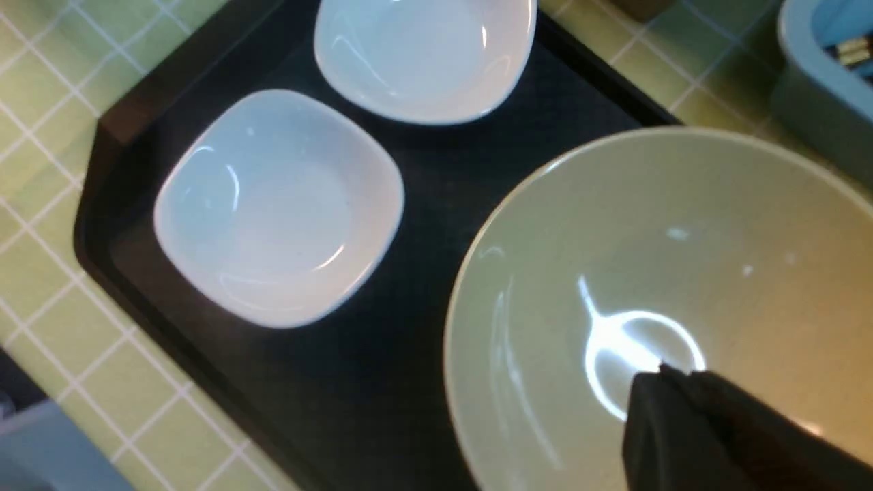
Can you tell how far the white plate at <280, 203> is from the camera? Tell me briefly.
The z-distance from the camera to the white plate at <280, 203> is 37.3 cm.
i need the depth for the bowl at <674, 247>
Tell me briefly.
From the viewpoint of this photo, the bowl at <674, 247> is 32.1 cm away.
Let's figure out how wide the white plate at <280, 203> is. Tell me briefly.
Edge to edge, the white plate at <280, 203> spans 12.9 cm.
